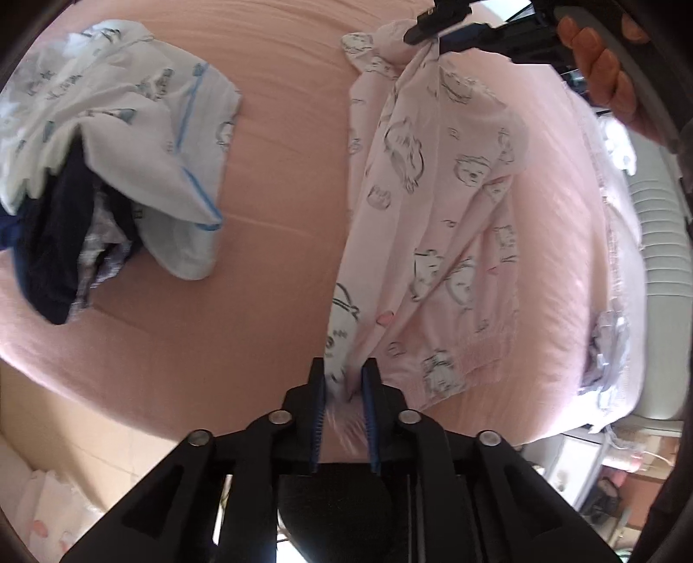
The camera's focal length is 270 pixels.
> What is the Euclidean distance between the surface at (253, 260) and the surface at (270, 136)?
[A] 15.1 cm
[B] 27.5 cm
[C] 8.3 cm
C
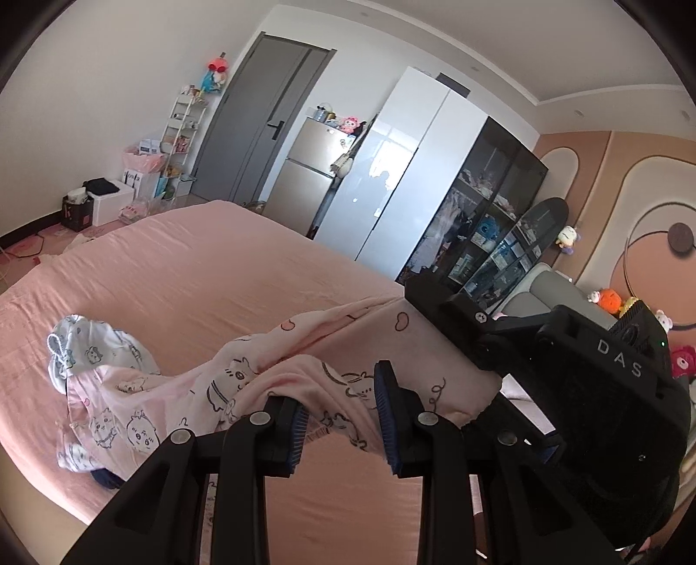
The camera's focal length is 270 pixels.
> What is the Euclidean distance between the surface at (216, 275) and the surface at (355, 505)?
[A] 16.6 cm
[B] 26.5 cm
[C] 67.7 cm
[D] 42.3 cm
C
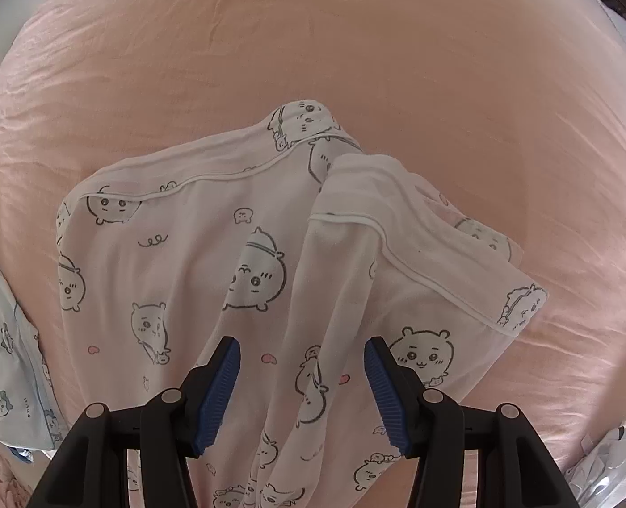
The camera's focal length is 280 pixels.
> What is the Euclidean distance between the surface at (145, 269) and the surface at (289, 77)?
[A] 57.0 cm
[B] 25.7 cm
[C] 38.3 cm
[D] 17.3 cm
D
